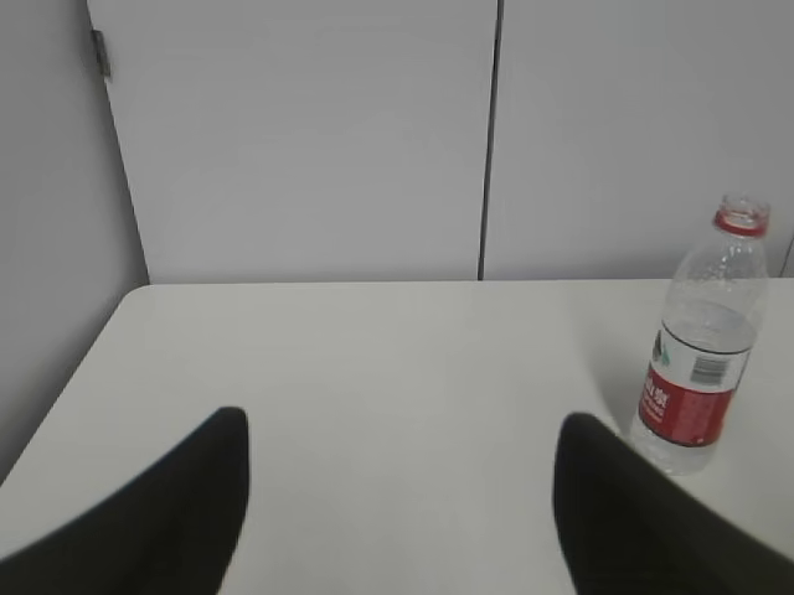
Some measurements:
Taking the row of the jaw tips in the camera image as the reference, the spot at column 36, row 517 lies below it.
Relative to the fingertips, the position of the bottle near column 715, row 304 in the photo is higher.
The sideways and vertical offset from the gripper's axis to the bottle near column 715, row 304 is 8.2 inches to the right and 3.5 inches down.
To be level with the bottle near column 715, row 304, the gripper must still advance 10.9 inches.
